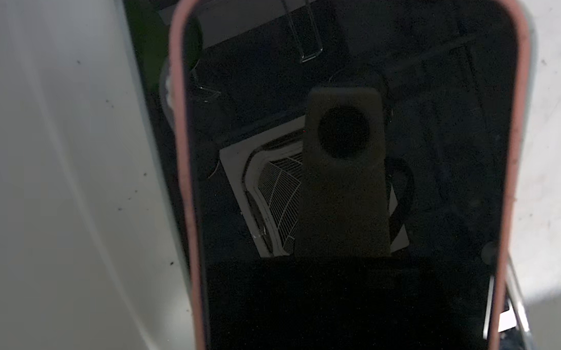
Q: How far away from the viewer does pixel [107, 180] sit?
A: 12.5 cm
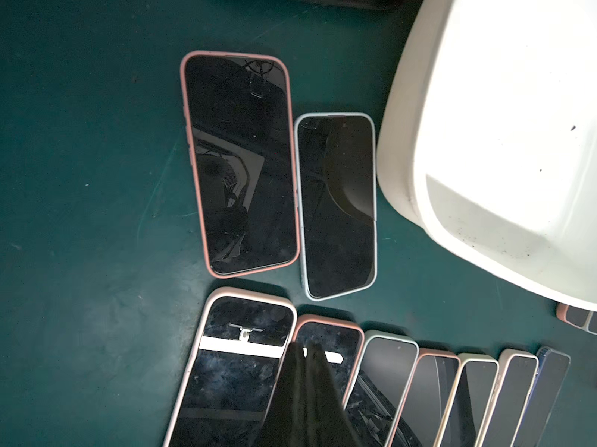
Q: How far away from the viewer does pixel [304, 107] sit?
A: 20.0 cm
